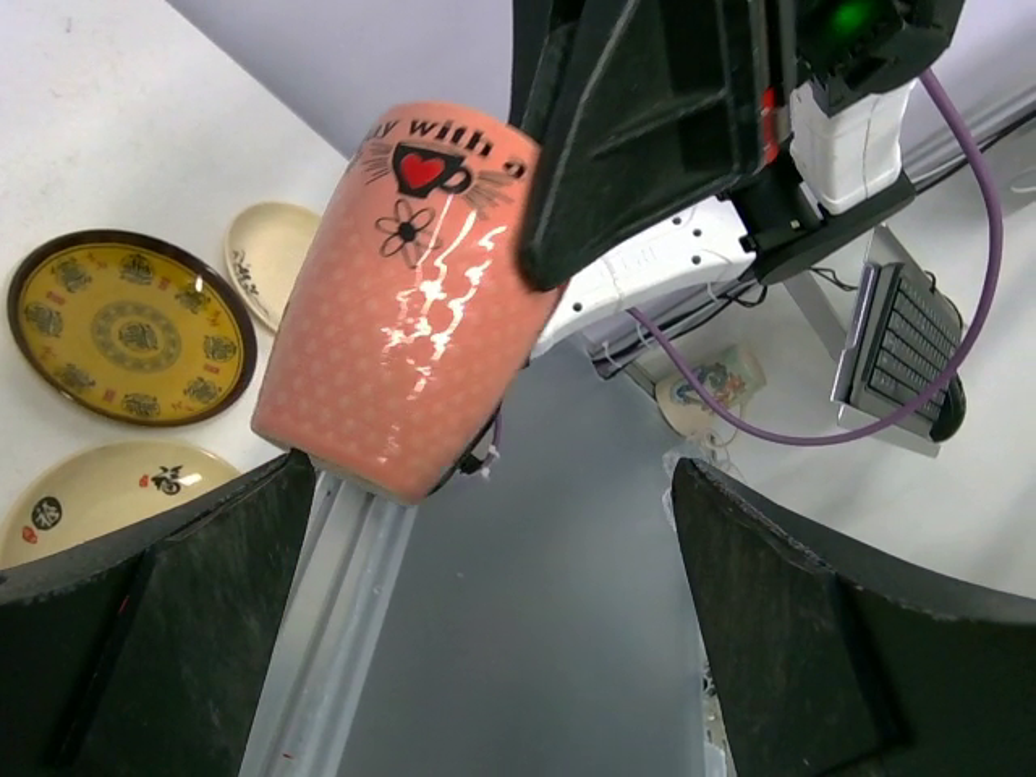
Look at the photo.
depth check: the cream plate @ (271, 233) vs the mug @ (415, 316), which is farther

That's the cream plate.

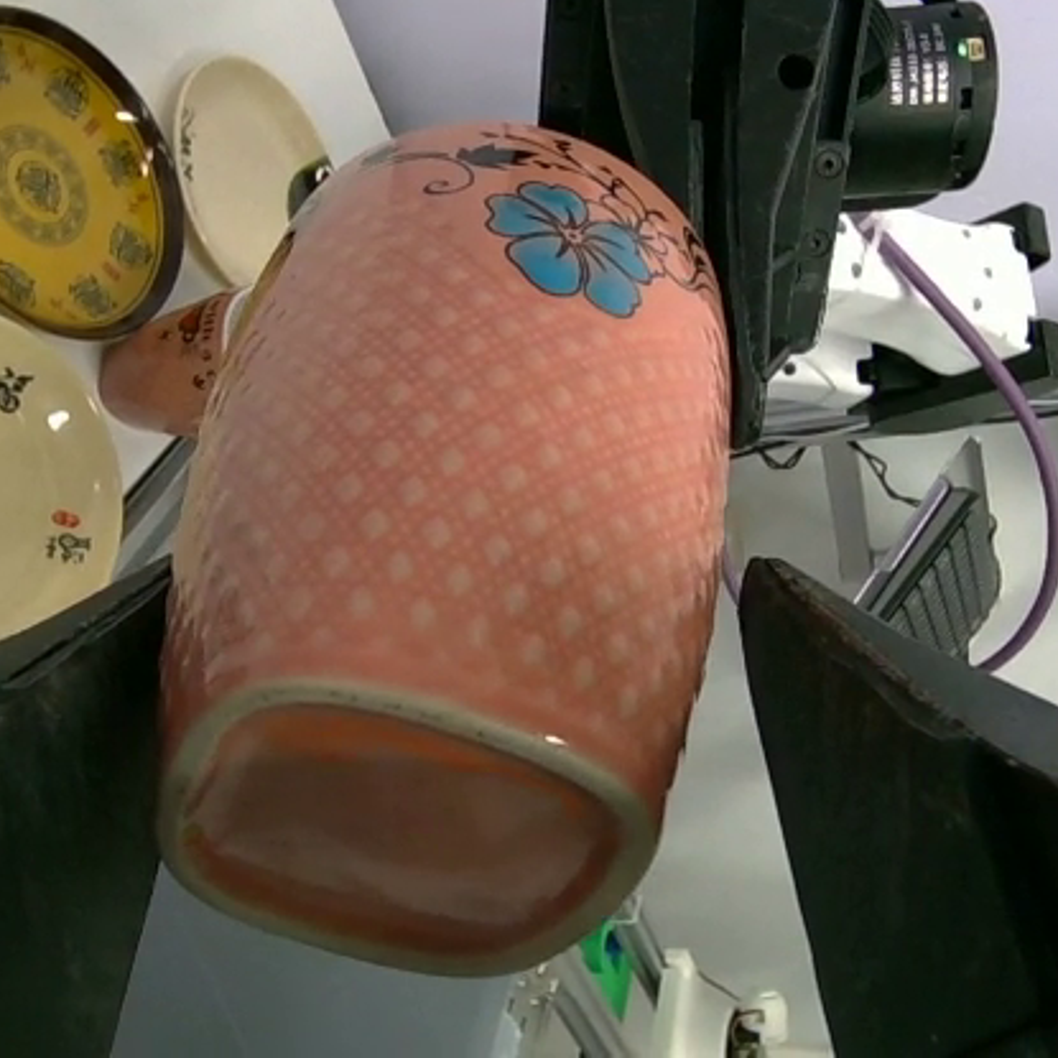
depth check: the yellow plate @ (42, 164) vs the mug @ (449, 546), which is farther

That's the yellow plate.

